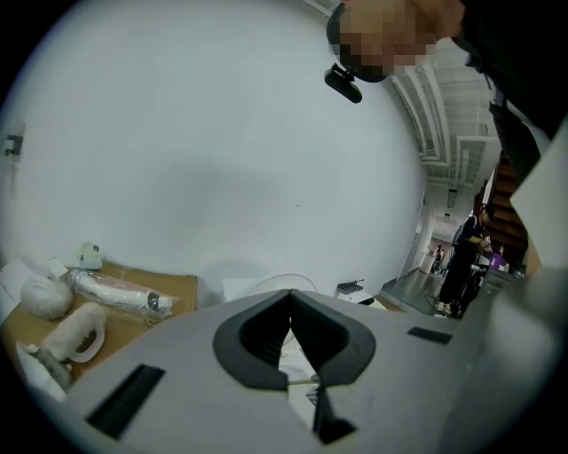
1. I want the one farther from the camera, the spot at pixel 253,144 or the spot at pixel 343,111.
the spot at pixel 343,111
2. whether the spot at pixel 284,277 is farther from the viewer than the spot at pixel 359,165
no
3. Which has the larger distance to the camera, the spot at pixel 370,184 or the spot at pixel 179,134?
the spot at pixel 370,184
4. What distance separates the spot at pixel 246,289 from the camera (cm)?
34.8cm
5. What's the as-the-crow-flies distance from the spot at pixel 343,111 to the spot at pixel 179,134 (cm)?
85.4cm
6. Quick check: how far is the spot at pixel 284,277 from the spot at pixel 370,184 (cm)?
91.8cm
